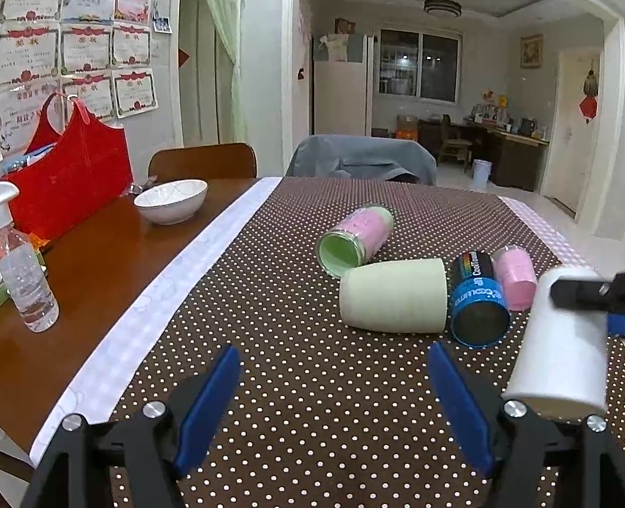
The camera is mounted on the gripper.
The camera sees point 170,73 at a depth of 4.1ft.
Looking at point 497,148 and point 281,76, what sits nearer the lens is point 281,76.
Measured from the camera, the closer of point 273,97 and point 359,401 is point 359,401.
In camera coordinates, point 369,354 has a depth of 1.0ft.
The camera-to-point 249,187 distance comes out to 2.5ft.
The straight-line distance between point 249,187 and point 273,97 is 5.7ft.
